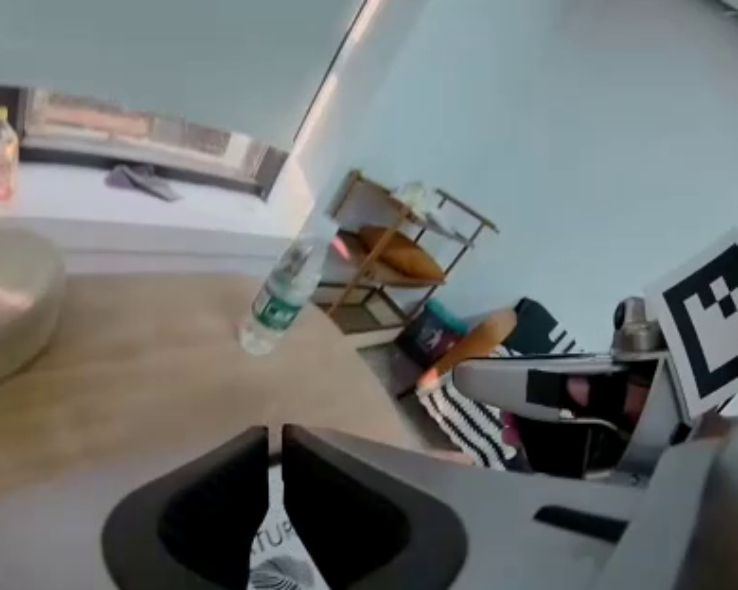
Along the camera's viewing axis, the surface at (369, 343) is 1605mm out.
Along the camera's viewing axis, the surface at (290, 212) is 1131mm out.
Along the camera's viewing axis, the surface at (443, 63) is 973mm out.
Along the camera's viewing axis, the surface at (239, 341) is 435mm out.
Along the camera's viewing axis, the surface at (464, 418) is 1165mm out.
Along the camera's viewing axis, the surface at (309, 358) is 512mm out.
Relative to the camera, the surface at (407, 129) sits at a depth of 1107mm.
